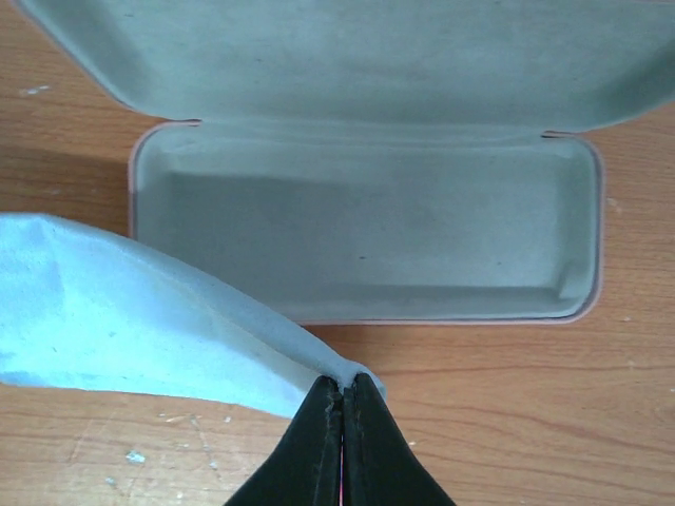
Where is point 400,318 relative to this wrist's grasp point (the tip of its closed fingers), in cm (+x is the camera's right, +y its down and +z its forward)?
(2.2, -0.7, 6.1)

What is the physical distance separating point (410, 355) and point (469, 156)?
0.08 m

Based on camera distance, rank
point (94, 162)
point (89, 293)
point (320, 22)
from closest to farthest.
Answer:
1. point (320, 22)
2. point (89, 293)
3. point (94, 162)

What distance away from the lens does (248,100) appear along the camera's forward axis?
0.14 metres

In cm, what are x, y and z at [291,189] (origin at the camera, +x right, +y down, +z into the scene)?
(-1.7, -2.3, 15.2)

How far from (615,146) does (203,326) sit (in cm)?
16.9

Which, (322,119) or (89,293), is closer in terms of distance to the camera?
(89,293)

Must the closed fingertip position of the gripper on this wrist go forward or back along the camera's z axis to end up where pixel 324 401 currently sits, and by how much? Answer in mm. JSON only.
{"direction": "back", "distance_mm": 18}

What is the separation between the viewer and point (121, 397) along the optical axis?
0.488 ft

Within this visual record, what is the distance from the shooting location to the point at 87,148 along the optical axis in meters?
0.15

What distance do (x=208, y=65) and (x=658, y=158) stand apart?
6.87 inches

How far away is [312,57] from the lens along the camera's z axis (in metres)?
0.12

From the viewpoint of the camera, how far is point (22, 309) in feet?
0.43

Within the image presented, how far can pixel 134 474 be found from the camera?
0.491 feet

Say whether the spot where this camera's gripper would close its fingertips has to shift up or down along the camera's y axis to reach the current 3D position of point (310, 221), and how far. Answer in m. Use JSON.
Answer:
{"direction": "up", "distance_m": 0.043}

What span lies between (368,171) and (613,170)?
9.9 centimetres

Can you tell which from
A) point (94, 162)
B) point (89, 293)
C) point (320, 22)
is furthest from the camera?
point (94, 162)

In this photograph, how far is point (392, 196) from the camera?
155mm

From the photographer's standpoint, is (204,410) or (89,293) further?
(204,410)

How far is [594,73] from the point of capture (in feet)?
0.41

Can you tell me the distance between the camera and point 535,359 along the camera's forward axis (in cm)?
16.2

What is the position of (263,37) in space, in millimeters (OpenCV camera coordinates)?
(-19, -56, 108)

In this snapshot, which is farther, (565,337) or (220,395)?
(565,337)

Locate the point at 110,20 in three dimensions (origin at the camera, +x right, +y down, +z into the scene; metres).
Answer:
(-0.055, -0.056, 0.099)

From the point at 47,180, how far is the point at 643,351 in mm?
238

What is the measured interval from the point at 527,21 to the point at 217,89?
3.56 inches

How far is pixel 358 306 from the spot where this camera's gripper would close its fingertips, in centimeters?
6.1
